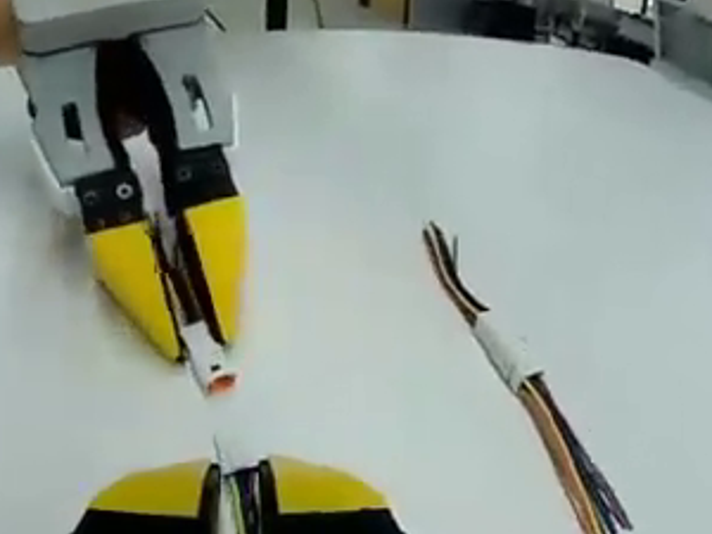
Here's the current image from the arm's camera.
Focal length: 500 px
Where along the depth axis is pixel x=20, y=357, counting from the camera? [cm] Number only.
14.4
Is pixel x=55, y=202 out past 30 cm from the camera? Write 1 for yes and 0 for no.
0
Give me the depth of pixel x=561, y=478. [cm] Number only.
14.4
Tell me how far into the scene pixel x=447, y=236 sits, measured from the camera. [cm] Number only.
24.4
